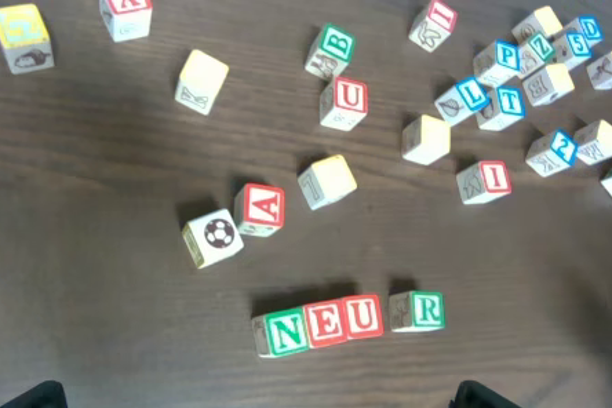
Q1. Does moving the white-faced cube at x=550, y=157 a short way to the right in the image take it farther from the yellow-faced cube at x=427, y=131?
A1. Yes.

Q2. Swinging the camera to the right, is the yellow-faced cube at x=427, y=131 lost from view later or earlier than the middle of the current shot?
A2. Later.

